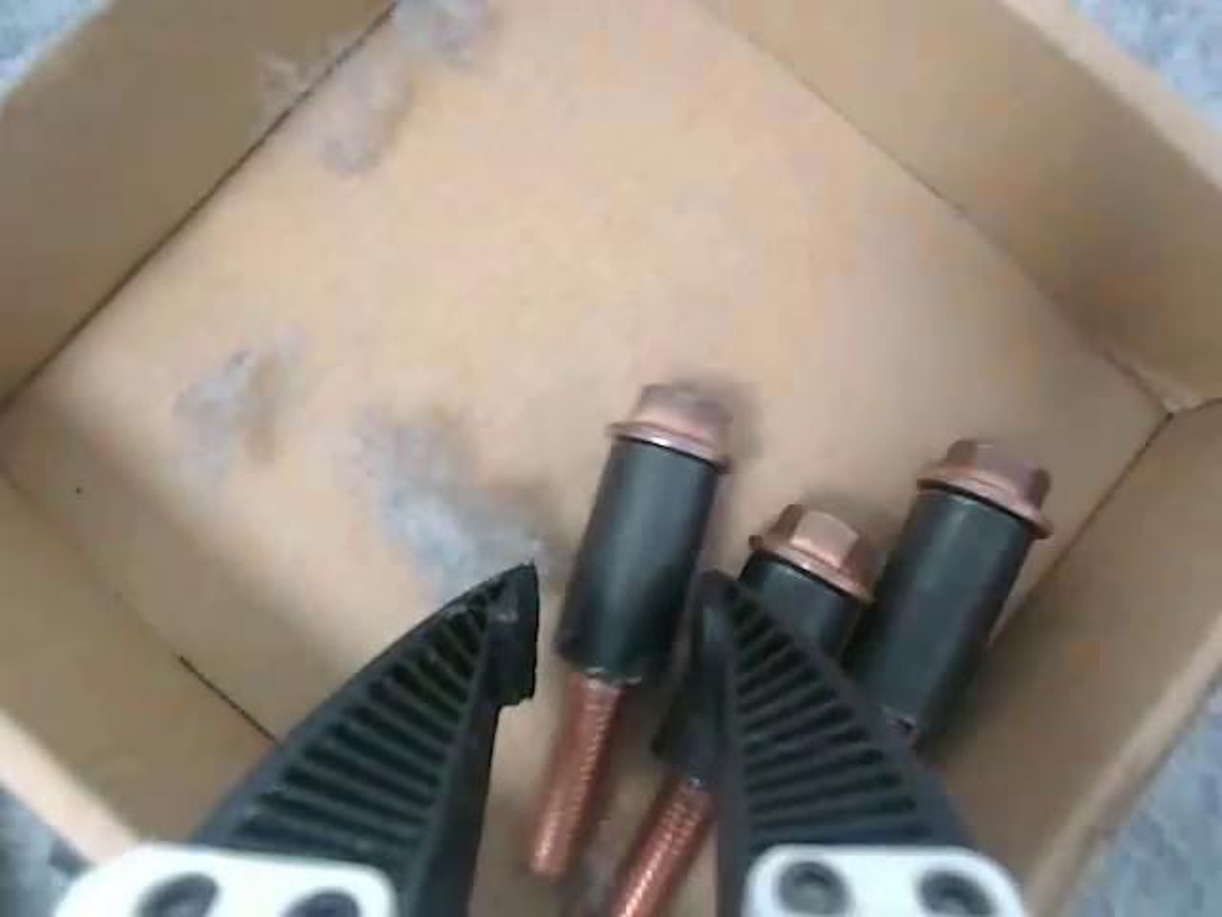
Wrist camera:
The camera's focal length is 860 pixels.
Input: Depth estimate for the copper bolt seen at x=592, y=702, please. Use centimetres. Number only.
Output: 13.6
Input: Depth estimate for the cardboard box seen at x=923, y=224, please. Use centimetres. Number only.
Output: 16.4
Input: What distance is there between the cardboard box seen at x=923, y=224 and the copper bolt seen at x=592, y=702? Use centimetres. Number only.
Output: 10.7
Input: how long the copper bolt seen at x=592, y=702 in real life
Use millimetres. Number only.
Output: 31
